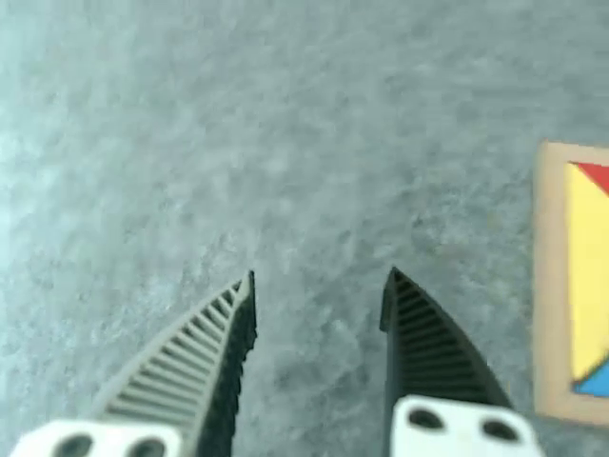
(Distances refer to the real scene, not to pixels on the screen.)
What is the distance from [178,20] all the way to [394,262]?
0.576 ft

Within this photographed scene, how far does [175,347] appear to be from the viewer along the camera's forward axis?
0.095 meters

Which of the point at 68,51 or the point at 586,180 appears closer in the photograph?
the point at 586,180

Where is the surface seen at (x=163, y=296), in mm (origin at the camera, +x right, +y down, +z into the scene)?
(-55, 30, 181)

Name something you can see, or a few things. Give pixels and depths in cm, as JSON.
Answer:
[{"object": "tray", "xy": [550, 287], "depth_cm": 17.3}]

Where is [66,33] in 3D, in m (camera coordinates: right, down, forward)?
(-0.128, -0.107, 0.244)

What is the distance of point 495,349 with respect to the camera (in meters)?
0.171

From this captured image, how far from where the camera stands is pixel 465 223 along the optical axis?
0.190m

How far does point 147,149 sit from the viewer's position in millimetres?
209

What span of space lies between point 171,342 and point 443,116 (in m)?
0.171

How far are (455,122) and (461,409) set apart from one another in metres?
0.165

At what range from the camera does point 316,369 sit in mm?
169

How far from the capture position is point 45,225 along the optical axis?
0.636 ft

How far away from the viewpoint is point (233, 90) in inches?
8.74

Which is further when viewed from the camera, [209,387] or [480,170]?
[480,170]

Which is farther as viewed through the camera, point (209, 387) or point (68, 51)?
point (68, 51)

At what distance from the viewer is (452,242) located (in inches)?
7.36

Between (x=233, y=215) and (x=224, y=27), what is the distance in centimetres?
11.3
